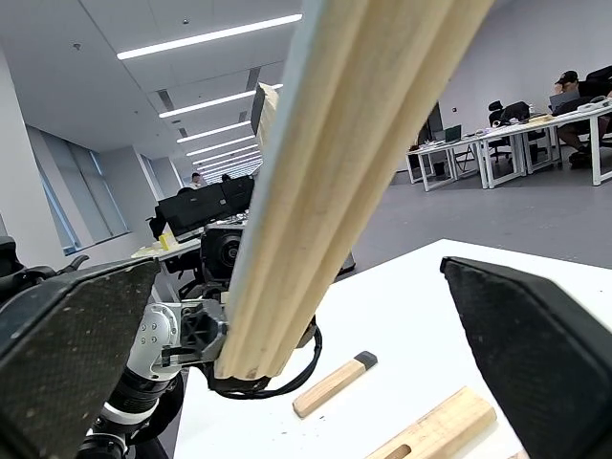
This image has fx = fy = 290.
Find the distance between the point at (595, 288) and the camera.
423 mm, roughly.
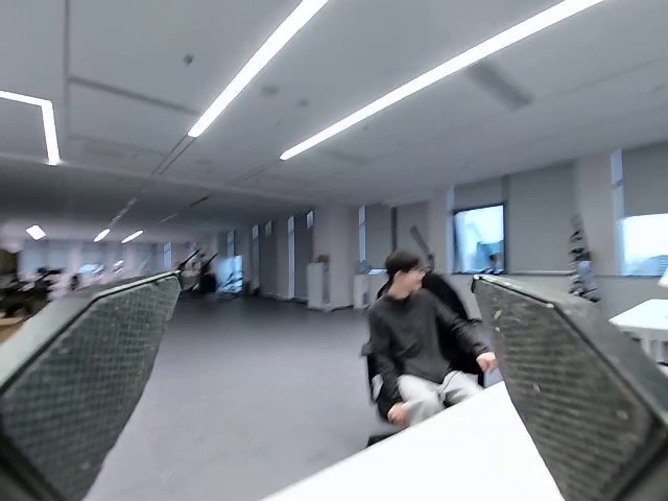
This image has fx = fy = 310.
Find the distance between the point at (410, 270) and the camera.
1478 mm, roughly.
